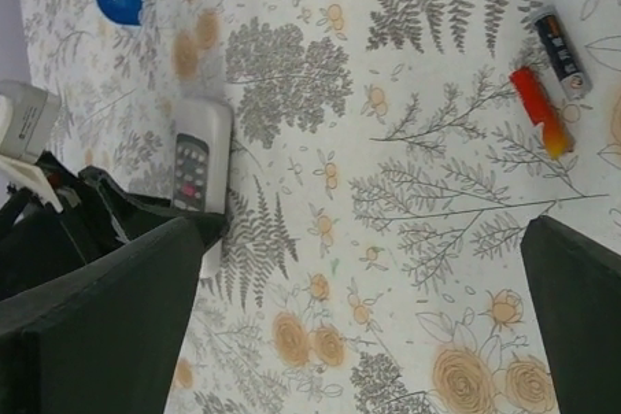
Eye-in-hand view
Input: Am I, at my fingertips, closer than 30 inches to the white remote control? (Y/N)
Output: Y
